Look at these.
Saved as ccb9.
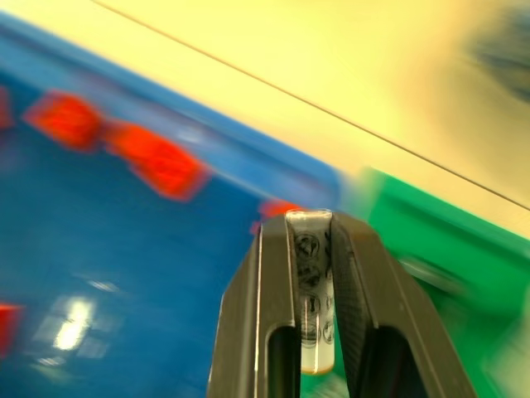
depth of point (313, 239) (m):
0.094
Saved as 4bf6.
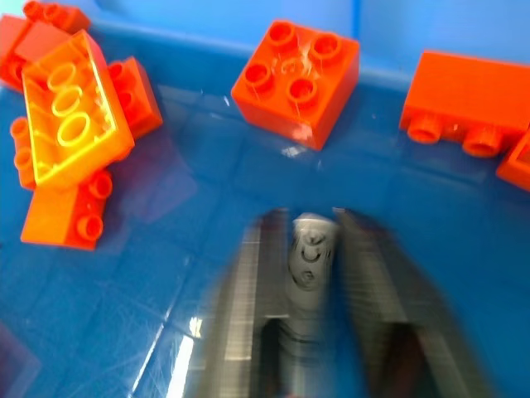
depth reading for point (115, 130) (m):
0.109
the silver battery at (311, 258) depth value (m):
0.093
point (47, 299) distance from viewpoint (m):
0.126
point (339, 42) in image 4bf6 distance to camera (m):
0.098
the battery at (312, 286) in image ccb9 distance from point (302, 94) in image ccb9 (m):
0.194
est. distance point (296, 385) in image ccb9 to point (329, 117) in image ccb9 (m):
0.220
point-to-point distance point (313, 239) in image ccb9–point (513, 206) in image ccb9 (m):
0.240
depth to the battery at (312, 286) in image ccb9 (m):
0.096
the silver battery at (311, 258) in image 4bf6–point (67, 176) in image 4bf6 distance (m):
0.088
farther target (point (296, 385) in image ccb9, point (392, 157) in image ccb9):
point (392, 157) in image ccb9
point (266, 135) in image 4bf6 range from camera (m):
0.122
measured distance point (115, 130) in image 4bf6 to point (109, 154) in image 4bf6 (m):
0.011
